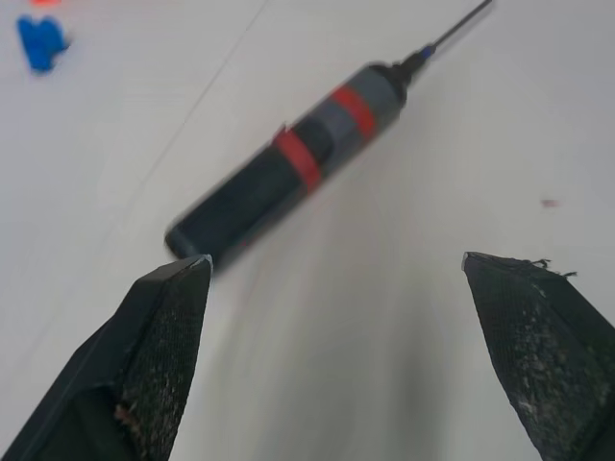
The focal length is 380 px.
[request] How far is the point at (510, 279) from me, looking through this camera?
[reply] Approx. 7.9 cm.
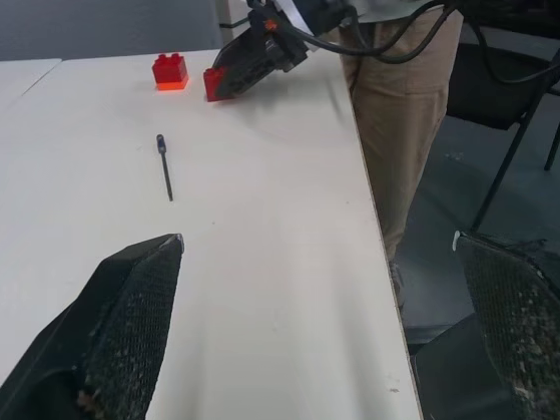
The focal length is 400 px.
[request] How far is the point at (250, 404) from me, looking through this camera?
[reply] Approx. 18.8 cm.
